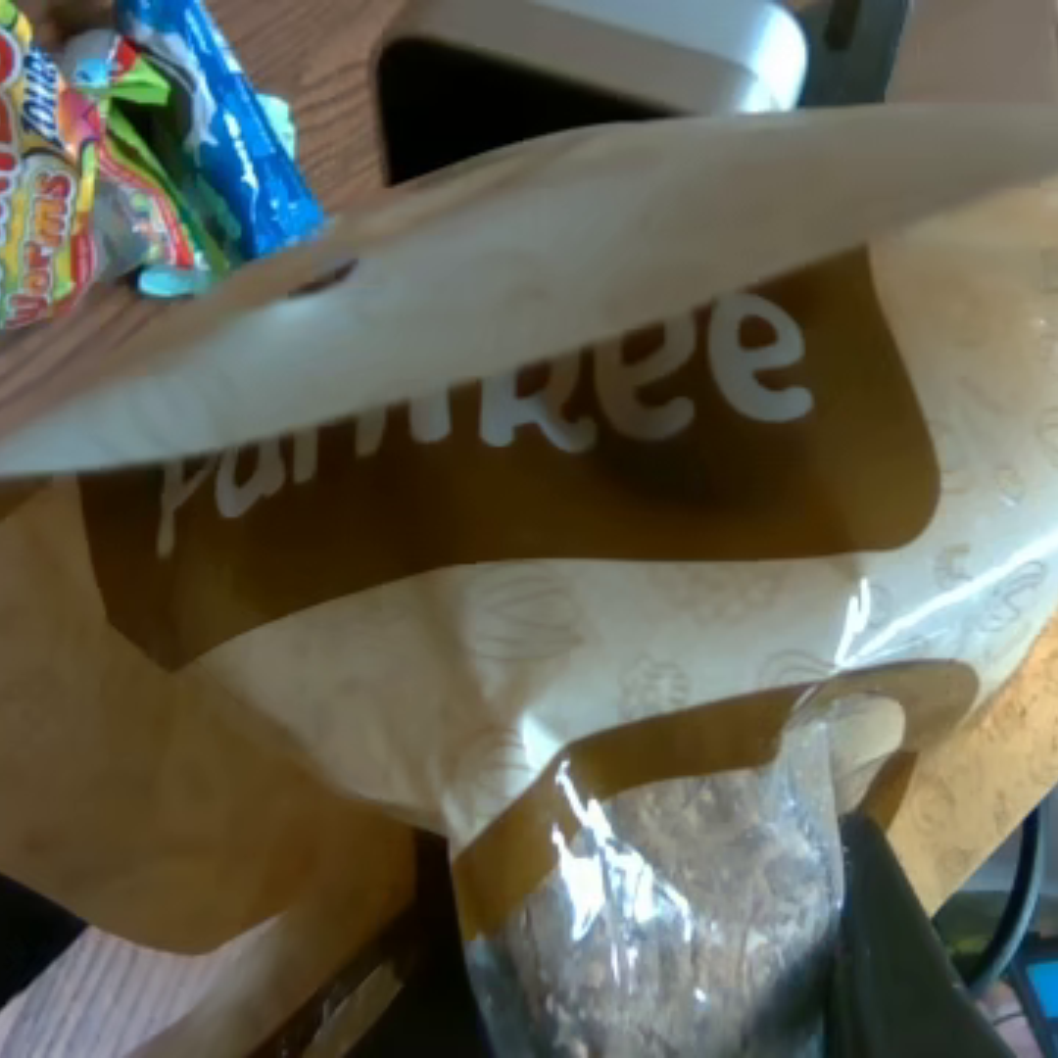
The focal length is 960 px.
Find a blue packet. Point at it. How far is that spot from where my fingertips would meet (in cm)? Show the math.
Where the fingertips would meet: pixel (657, 870), depth ≈ 9.5 cm
Blue packet: pixel (248, 192), depth ≈ 42.8 cm
Ahead = object depth - fingertip depth = 42.8 - 9.5 = 33.3 cm
Right of the fingertips ≈ -18.8 cm
Down from the fingertips ≈ -18.7 cm
Total distance = √(ahead² + right² + down²) = √(33.3² + (-18.8)² + (-18.7)²) = 42.6 cm
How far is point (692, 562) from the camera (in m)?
0.071
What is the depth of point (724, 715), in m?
0.068
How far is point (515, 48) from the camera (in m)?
0.100
